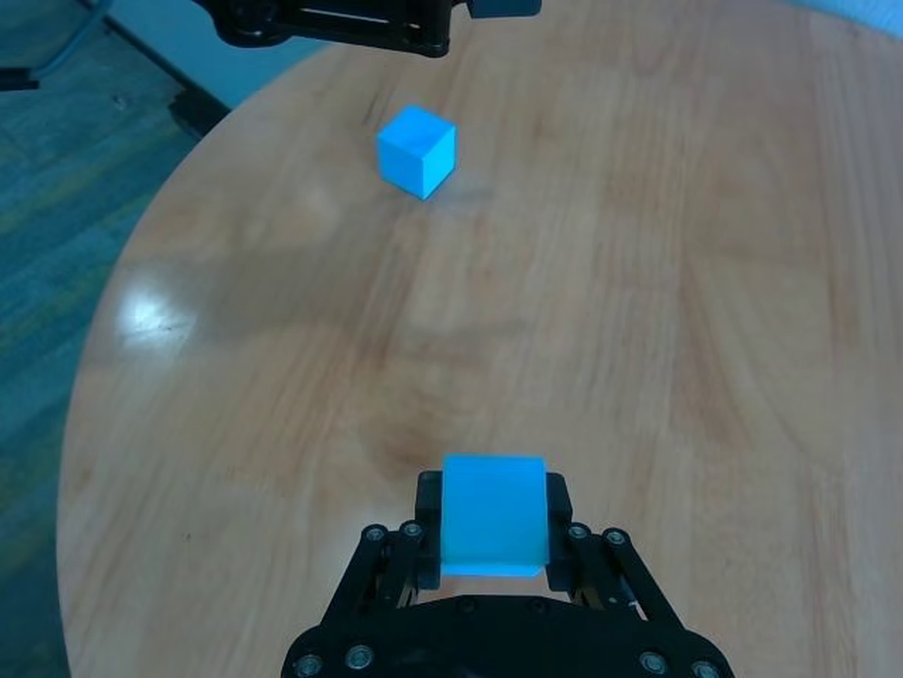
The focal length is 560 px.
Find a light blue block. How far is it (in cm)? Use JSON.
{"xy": [494, 530], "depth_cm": 14.6}
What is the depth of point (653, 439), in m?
0.245
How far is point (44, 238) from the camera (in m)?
1.173
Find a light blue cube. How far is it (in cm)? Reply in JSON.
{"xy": [415, 147], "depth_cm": 28.4}
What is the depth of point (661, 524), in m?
0.229
